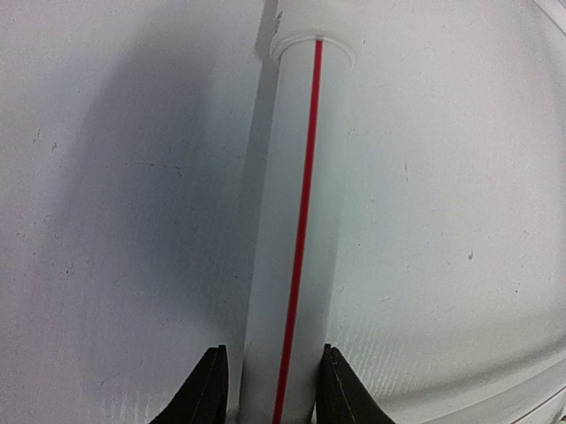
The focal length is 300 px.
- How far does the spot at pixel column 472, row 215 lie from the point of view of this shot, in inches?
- 5.5 inches, roughly.
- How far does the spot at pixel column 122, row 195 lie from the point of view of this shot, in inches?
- 4.0 inches, roughly.
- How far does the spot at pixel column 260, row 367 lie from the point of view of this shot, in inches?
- 3.4 inches, roughly.
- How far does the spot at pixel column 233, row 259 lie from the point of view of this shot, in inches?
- 4.3 inches, roughly.
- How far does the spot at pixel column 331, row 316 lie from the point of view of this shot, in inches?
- 4.6 inches, roughly.
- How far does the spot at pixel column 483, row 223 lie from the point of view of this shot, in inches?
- 5.5 inches, roughly.
